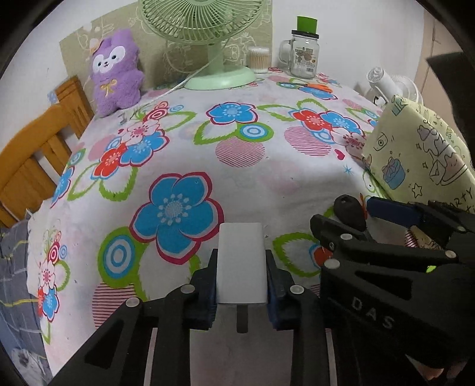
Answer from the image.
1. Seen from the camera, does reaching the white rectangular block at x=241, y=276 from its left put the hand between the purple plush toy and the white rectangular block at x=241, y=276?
Yes
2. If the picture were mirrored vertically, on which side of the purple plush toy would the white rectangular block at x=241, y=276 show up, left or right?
Right
